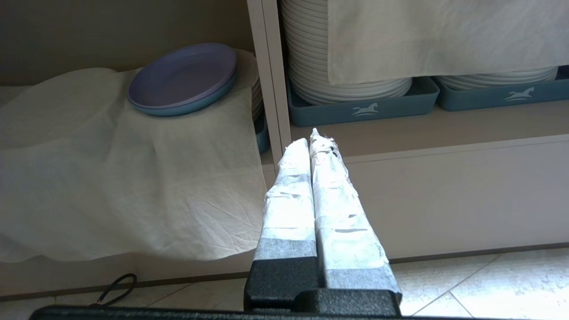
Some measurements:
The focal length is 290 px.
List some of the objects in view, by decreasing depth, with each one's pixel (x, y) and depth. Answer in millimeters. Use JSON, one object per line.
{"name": "purple plate", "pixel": [183, 76], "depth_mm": 521}
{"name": "white plate stack", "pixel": [247, 67], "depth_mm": 507}
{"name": "teal tray", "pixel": [449, 99], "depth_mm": 486}
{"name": "teal tray", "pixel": [420, 99], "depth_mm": 478}
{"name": "white plate stack", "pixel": [479, 81], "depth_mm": 471}
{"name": "teal tray", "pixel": [260, 126], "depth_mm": 462}
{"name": "beige cloth", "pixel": [85, 174], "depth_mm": 448}
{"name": "blue plate", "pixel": [190, 107], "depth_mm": 434}
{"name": "beige cloth", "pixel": [369, 40], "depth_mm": 411}
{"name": "white plate stack", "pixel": [305, 22], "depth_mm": 407}

